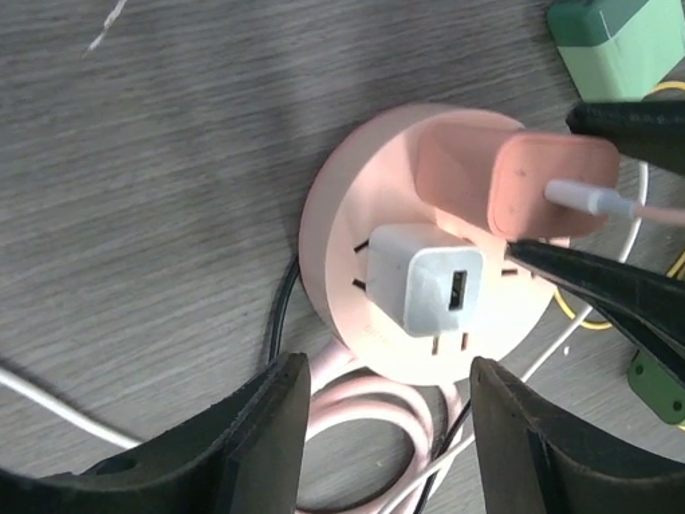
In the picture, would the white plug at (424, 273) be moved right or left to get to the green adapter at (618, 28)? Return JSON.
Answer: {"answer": "right"}
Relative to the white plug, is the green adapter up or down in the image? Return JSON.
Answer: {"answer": "up"}
